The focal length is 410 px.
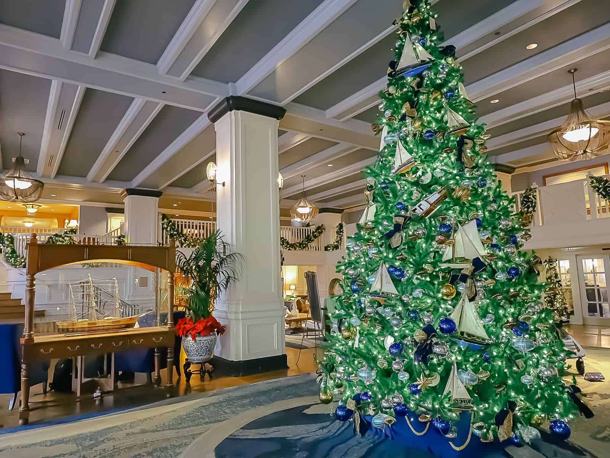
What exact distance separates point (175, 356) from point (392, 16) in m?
4.71

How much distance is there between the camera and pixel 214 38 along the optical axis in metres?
4.35

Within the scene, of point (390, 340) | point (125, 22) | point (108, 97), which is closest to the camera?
point (390, 340)

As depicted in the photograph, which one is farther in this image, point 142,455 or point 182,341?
point 182,341

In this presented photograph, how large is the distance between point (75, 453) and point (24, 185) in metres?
6.19

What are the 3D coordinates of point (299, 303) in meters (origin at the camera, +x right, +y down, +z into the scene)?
(-0.16, 2.33, 12.74)

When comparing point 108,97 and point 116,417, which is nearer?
point 116,417

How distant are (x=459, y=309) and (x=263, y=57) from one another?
3857mm

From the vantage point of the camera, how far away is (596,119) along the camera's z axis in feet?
19.0

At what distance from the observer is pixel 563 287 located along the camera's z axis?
11148mm

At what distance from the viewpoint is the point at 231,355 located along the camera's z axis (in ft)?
16.9

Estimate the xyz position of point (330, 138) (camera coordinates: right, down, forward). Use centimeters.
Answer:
(46, -161, 731)

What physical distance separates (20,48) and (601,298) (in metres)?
12.9

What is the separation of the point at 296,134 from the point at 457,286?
5.65 meters

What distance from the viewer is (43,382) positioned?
408 centimetres

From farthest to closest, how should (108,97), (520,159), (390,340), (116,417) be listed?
(520,159)
(108,97)
(116,417)
(390,340)

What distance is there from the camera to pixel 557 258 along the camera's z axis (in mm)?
11462

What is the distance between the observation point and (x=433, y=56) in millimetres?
2729

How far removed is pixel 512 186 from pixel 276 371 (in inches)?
359

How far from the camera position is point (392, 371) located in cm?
250

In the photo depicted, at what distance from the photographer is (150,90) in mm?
5327

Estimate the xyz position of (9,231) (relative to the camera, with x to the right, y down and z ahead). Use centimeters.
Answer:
(-939, 7, 1274)

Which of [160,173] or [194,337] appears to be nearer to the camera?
[194,337]
